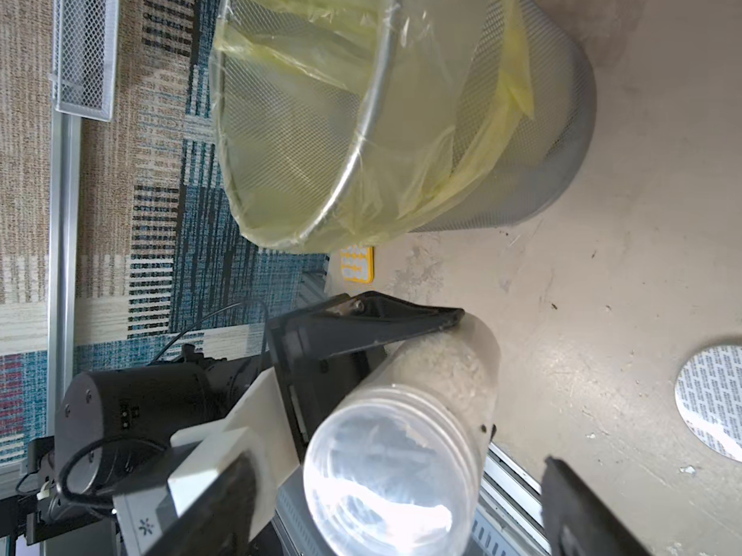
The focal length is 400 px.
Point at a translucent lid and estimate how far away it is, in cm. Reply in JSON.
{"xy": [391, 478], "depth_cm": 12.2}
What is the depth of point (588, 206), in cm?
39.6
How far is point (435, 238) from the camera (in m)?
0.552
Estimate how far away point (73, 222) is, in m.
0.542
